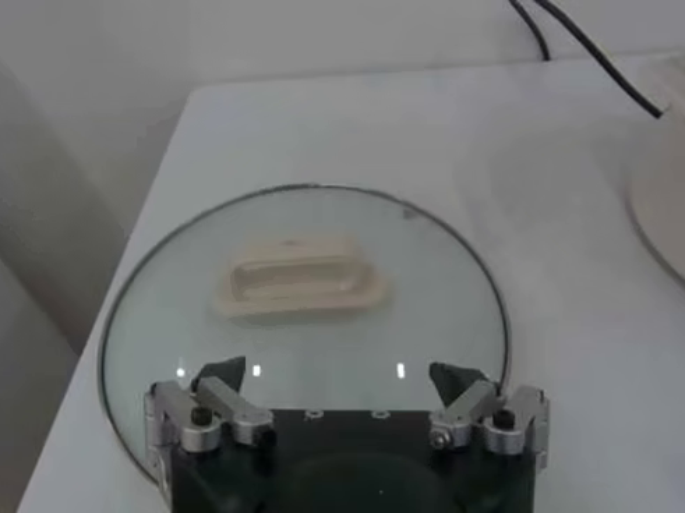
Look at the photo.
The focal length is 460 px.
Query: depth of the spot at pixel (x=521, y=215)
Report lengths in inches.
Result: 15.6 inches
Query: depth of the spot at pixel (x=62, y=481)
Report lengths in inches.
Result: 10.1 inches
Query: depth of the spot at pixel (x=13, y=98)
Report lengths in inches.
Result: 22.3 inches
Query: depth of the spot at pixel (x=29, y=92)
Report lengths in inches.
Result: 22.2 inches
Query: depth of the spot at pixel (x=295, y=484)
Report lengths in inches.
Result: 5.1 inches
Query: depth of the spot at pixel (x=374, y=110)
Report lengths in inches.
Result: 20.4 inches
